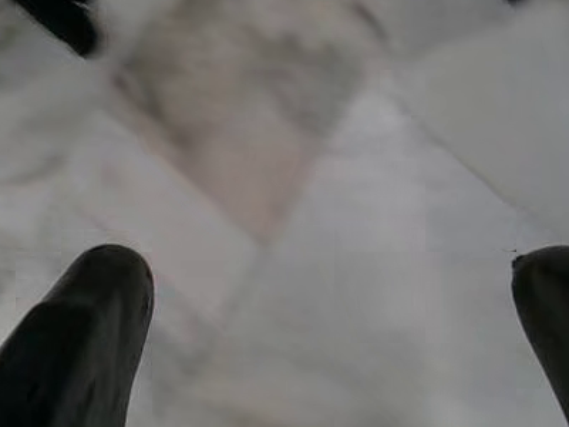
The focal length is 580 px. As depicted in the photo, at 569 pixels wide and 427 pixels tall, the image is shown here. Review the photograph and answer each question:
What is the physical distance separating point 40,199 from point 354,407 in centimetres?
49.7

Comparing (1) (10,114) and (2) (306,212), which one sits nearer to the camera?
(2) (306,212)

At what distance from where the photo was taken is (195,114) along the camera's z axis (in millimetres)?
753

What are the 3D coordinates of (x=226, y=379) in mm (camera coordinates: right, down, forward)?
(-66, 191, 651)

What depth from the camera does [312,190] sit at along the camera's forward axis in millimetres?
684

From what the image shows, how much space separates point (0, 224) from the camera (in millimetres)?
775

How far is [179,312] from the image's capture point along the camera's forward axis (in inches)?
26.79

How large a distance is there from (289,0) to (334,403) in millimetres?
511

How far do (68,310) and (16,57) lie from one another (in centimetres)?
87.2

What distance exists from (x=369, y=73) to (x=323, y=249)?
223 millimetres

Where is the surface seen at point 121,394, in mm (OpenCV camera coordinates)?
(-25, 28, 86)

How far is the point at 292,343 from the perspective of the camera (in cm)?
64.7

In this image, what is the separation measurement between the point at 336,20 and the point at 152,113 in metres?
0.27

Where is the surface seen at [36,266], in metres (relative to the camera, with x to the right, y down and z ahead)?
(-0.335, 0.072, 0.749)

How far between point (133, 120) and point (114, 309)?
2.398 feet

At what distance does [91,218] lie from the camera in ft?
2.46

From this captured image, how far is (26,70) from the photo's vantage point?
2.681 ft

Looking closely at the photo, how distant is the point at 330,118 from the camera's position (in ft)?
2.30

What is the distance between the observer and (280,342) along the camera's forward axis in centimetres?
65.0

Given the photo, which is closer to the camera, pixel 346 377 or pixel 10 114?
pixel 346 377

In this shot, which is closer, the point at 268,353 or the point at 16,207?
the point at 268,353
